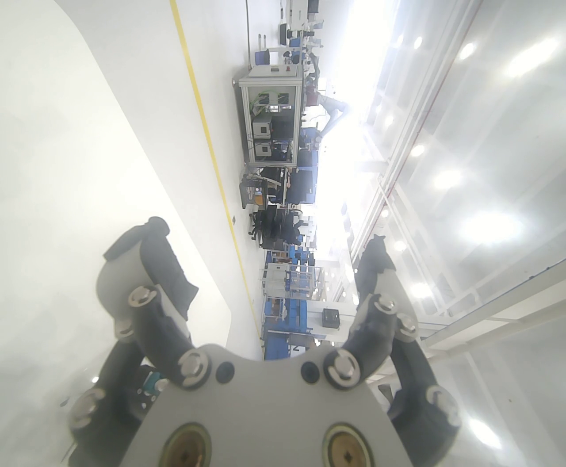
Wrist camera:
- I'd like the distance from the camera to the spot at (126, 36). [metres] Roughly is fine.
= 1.00
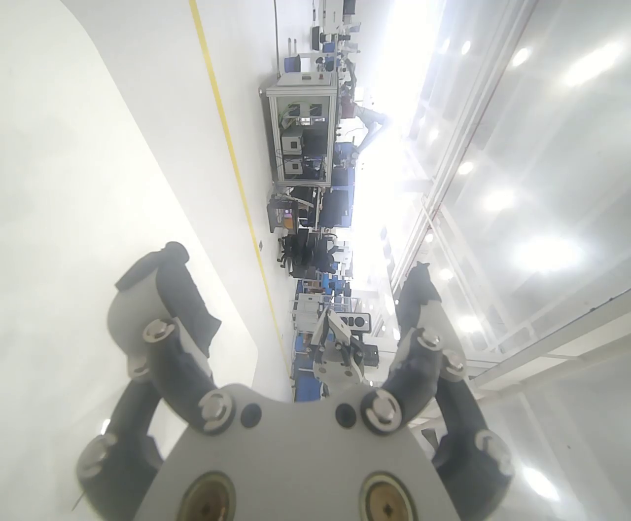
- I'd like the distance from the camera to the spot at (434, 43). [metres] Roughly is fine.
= 5.53
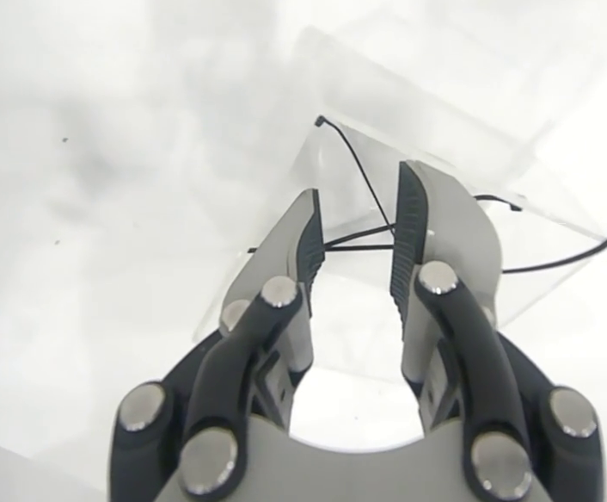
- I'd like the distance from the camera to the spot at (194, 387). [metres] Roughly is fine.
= 0.08
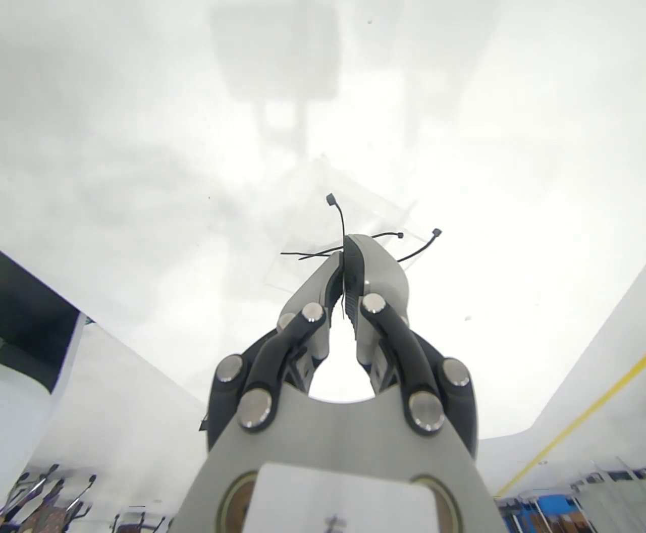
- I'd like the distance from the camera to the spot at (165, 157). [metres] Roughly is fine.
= 0.16
